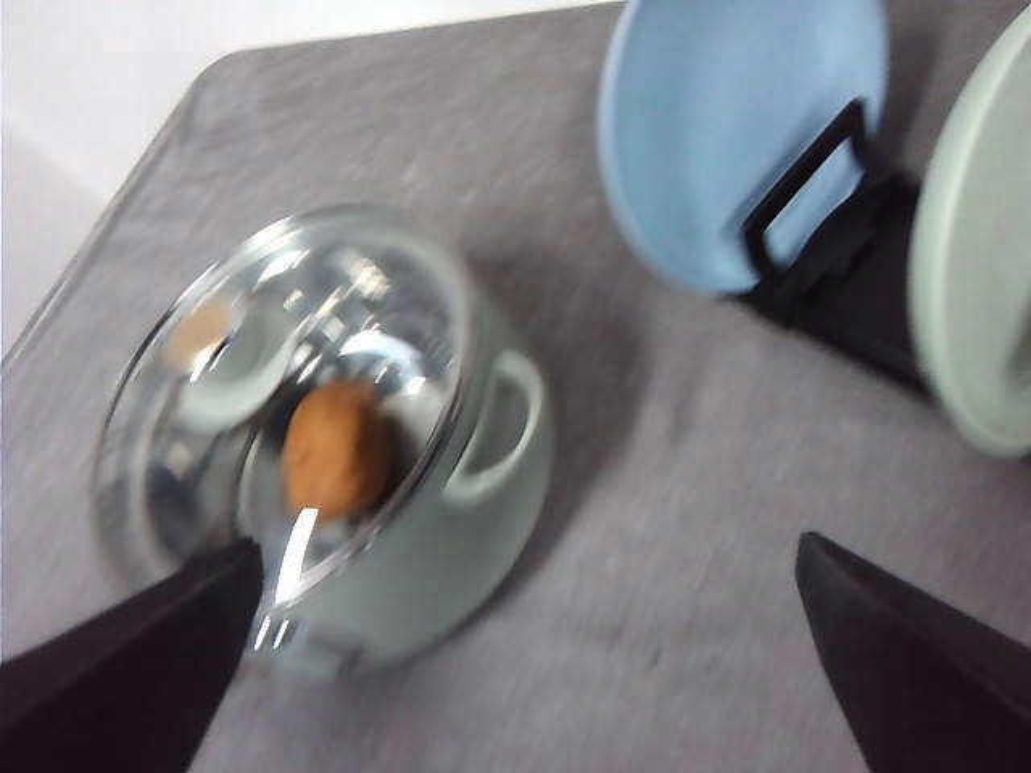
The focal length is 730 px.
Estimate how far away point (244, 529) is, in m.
0.453
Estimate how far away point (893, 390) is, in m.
0.405
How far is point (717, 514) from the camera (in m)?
0.408
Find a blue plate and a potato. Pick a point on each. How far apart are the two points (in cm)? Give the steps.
Blue plate: at (717, 87), depth ≈ 41.3 cm
Potato: at (339, 434), depth ≈ 41.5 cm
Gap across the image ≈ 29.1 cm
Depth gap = 41.5 - 41.3 = 0.2 cm
Straight-line distance = √(gap across the image² + depth gap²) = √(29.1² + 0.2²) = 29.1 cm
